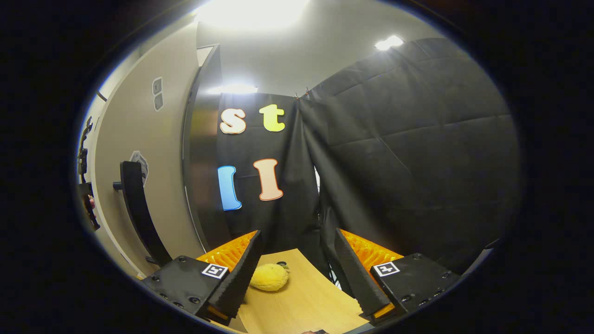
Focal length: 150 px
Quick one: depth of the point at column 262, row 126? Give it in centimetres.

103.0

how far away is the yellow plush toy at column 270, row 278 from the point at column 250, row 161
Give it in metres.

0.783

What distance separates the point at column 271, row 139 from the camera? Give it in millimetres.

1045

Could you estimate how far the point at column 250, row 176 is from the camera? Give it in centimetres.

93.1

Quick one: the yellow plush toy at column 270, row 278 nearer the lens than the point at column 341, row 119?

yes

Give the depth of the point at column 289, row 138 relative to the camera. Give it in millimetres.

1112

